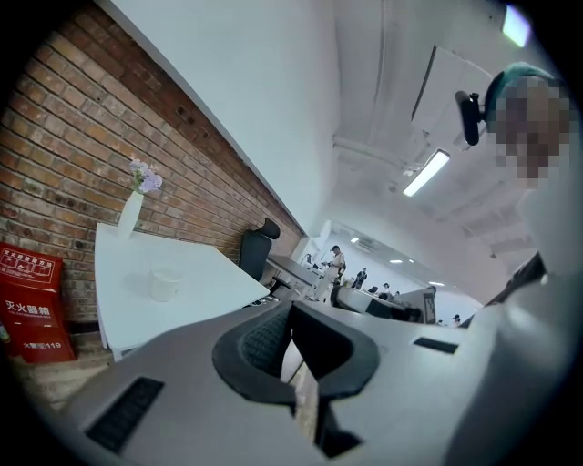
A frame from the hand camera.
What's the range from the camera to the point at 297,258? 3.43 m
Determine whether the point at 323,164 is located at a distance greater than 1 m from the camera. yes
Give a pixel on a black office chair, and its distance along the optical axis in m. 257,251, 1.43 m
